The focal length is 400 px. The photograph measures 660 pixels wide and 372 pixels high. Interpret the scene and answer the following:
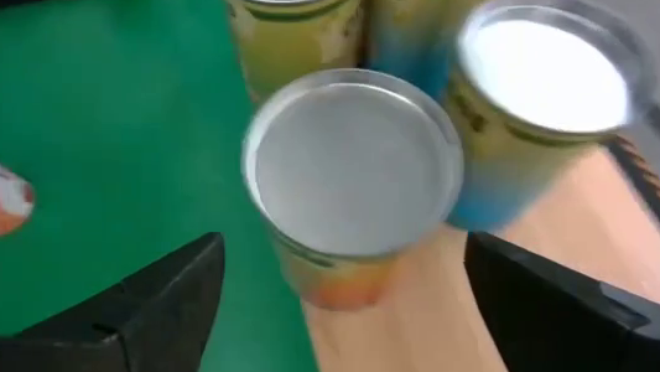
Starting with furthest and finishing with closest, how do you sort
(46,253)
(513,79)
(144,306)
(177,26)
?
(177,26) → (46,253) → (513,79) → (144,306)

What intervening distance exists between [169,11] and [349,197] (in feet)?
1.657

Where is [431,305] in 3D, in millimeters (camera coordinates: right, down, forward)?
(50, 59, 200)

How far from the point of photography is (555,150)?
140 millimetres

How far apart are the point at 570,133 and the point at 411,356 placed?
11.8 cm

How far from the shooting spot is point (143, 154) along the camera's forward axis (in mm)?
413

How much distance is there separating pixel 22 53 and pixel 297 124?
52.7cm

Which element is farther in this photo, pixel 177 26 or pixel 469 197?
pixel 177 26

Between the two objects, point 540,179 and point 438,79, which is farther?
point 438,79

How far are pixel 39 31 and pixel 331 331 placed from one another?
0.550m

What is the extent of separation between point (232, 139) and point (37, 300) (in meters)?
0.228

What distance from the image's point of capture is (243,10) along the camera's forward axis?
0.538ft

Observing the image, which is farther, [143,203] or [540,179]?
[143,203]

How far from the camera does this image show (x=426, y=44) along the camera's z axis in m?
0.199

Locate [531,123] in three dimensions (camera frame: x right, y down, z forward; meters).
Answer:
(0.066, -0.020, 0.133)

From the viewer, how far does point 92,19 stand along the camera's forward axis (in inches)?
20.05

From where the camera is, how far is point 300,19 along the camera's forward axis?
164 millimetres

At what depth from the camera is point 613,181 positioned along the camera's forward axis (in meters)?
0.238

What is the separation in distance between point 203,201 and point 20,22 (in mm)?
378

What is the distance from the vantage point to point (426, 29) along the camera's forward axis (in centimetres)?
19.1

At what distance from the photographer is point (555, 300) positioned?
7.5cm

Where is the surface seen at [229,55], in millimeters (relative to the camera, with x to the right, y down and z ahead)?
(-120, -156, 479)

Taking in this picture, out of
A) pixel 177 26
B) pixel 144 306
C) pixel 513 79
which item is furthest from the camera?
pixel 177 26
